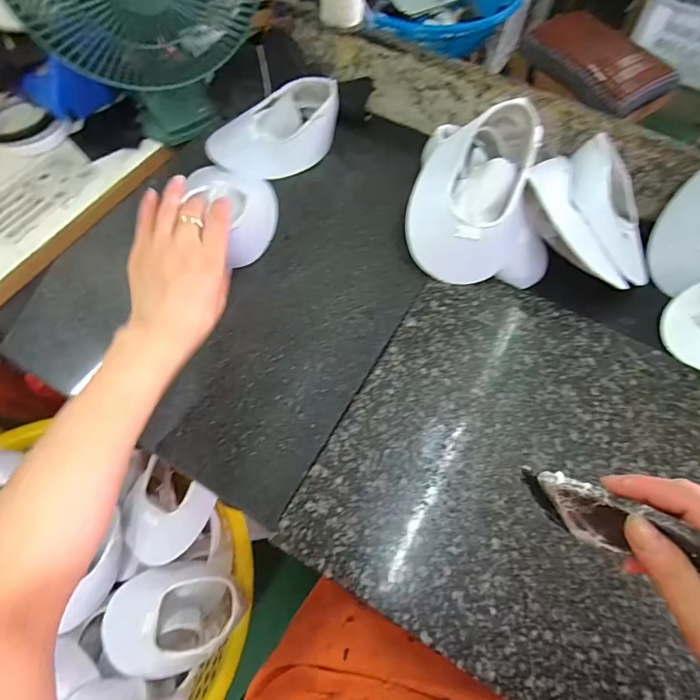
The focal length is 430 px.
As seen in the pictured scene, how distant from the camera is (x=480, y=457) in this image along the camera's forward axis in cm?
38.2

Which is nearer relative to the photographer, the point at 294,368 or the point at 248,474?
the point at 248,474

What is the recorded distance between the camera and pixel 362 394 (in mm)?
410

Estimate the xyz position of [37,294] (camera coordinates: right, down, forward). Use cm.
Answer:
(-33.0, -5.9, 45.2)

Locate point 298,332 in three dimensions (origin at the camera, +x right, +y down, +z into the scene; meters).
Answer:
(-0.053, -0.018, 0.438)

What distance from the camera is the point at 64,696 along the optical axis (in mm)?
481

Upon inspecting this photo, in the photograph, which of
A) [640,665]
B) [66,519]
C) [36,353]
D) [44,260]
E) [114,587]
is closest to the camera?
[66,519]

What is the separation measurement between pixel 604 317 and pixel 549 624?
32.2 cm

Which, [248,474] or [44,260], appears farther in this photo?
[44,260]

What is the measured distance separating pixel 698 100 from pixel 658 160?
1.47 meters

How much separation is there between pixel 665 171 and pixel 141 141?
2.118ft

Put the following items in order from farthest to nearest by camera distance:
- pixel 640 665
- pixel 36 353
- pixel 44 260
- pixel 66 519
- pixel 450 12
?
pixel 450 12
pixel 44 260
pixel 36 353
pixel 640 665
pixel 66 519

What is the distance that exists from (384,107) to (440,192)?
245 mm

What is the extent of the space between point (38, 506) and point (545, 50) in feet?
4.15

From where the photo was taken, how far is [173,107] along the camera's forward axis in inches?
21.98

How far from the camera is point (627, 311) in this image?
0.48 metres

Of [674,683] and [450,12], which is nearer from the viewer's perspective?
[674,683]

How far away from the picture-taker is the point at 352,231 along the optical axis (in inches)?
19.73

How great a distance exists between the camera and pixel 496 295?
46.4 cm

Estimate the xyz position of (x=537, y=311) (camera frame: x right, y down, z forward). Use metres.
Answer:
(0.201, -0.041, 0.459)

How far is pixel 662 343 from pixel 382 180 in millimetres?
367

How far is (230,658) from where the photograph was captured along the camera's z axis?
529 mm

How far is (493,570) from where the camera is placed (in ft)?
1.13
